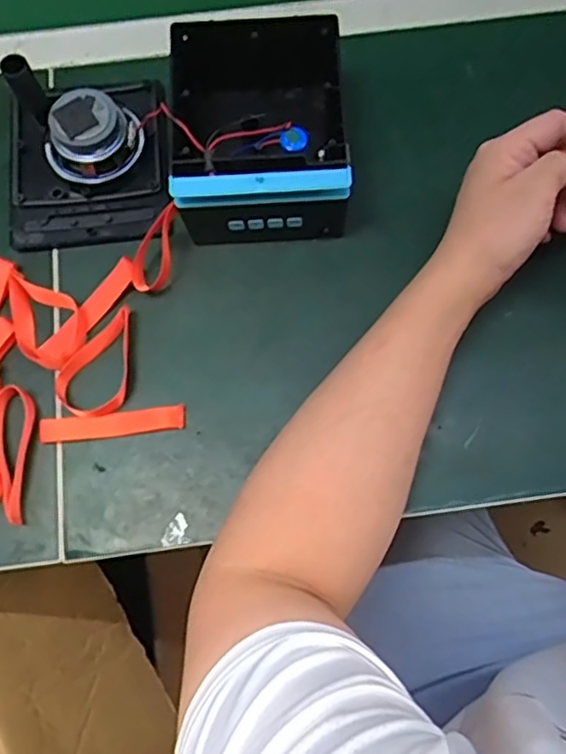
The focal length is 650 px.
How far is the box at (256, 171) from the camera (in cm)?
47.5
